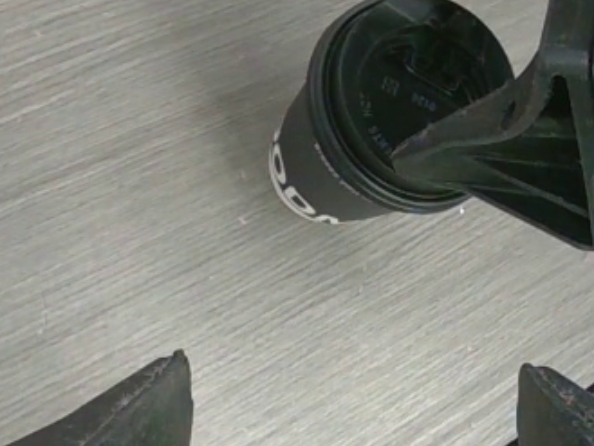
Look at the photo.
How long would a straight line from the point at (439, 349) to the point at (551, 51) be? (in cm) The distance is about 26.7 cm.
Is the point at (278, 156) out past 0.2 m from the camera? yes
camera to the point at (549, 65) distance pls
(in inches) Looks like 6.9 in.
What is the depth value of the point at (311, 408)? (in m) About 0.389 m.
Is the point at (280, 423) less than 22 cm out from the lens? no
